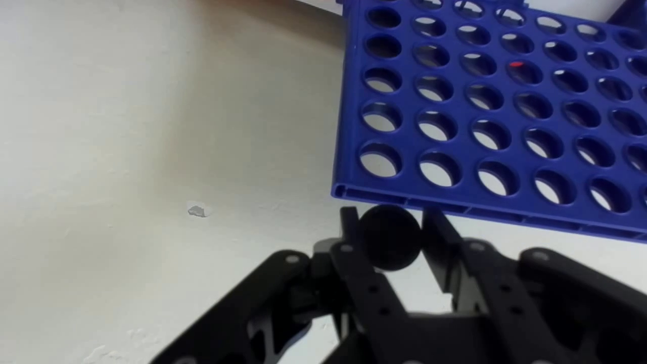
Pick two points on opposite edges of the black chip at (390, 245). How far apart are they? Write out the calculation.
Real size ≈ 3.0 cm
Opposite edges: (390, 205), (390, 271)
Apparent size = 271 - 205 = 66 px
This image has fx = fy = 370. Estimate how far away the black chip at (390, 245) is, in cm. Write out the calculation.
Distance from the camera = focal length × real size / apparent size = 370 × 3.0 / 66 = 16.8 cm
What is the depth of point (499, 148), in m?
0.229
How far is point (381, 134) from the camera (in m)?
0.211
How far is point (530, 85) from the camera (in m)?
0.249
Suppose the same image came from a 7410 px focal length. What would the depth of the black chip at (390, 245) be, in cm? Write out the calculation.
Distance from the camera = focal length × real size / apparent size = 7410 × 3.0 / 66 = 336.8 cm
